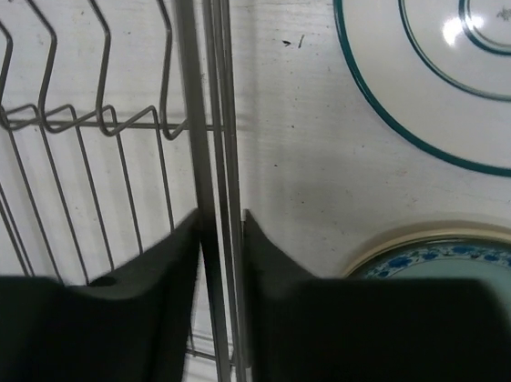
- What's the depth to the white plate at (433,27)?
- Approximately 0.167 m
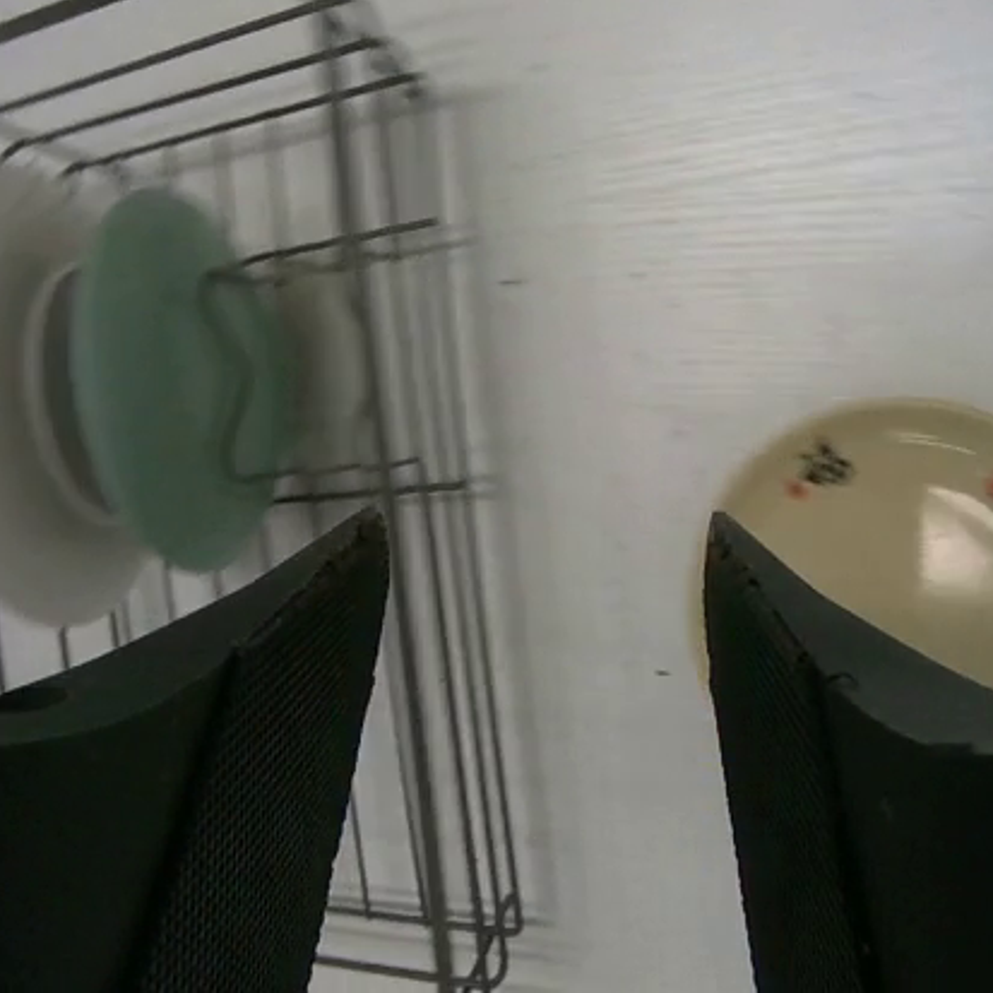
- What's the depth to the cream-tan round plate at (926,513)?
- Approximately 0.341 m
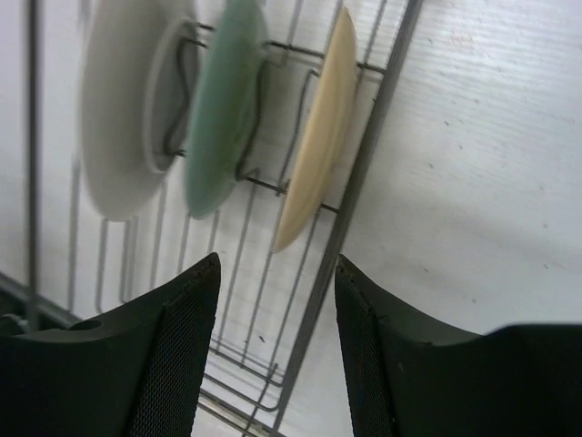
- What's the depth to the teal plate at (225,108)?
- Approximately 0.222 m
